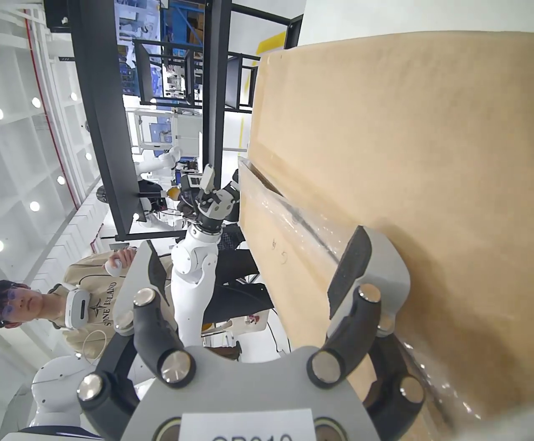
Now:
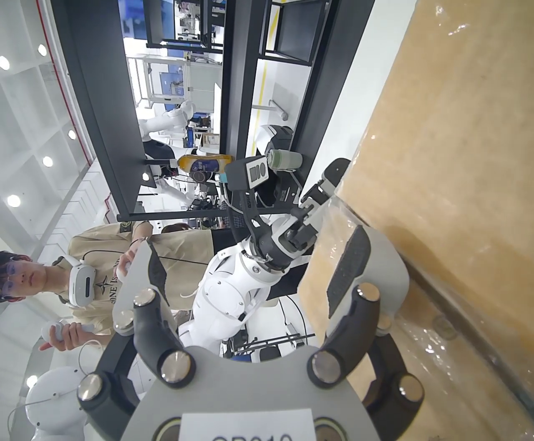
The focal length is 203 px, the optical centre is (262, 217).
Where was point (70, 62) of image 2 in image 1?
[91, 119]
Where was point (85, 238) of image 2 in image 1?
[81, 265]
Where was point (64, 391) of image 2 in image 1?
[69, 372]
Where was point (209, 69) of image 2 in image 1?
[195, 120]
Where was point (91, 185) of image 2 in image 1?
[77, 229]
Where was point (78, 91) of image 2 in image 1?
[95, 139]
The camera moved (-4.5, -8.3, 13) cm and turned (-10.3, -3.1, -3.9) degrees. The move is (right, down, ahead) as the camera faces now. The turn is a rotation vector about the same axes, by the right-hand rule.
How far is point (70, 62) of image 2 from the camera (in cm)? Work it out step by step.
In image 1: (91, 119)
Lens distortion: too large to triangulate
Estimated depth ≈ 31.5 cm
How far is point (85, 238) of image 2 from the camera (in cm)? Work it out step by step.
In image 1: (81, 265)
Lens distortion: too large to triangulate
Estimated depth ≈ 76.9 cm
